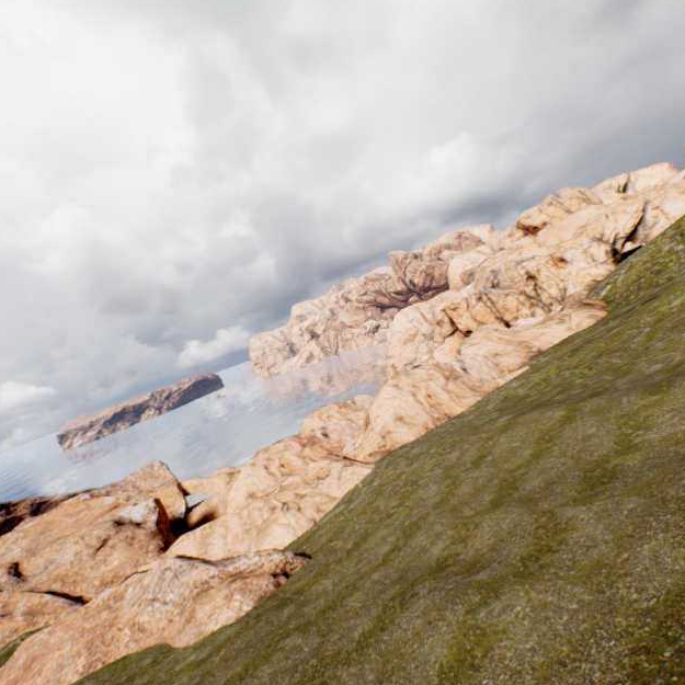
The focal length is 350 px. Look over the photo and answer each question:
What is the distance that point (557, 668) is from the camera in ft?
16.4

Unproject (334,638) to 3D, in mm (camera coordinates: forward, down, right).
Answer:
(9242, 7882, -209)

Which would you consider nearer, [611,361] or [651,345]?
[651,345]

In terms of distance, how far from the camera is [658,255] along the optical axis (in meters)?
45.8

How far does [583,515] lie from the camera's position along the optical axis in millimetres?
8156

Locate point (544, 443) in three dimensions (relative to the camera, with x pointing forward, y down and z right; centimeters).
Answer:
(1409, 407, 808)

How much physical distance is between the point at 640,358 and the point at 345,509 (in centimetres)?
1886

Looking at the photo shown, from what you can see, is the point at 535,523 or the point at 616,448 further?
the point at 616,448

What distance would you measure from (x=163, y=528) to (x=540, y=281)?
67597 mm

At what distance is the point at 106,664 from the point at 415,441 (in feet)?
72.0

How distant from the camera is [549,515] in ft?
29.6

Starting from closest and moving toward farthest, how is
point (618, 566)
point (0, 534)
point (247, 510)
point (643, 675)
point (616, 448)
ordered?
point (643, 675)
point (618, 566)
point (616, 448)
point (247, 510)
point (0, 534)

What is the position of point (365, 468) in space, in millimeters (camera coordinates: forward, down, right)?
(26672, 9667, 1741)

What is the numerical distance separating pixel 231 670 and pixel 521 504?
32.3 ft

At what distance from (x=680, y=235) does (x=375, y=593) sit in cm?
5888

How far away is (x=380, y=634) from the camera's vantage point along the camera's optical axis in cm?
831

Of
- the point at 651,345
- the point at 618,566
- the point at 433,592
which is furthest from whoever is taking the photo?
the point at 651,345

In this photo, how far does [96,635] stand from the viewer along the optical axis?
16.9 meters

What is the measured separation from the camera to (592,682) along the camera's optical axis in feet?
14.8

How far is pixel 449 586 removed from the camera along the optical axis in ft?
27.8

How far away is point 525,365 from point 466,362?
244 inches

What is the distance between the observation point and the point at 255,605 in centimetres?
1447

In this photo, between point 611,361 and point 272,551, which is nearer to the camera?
point 272,551
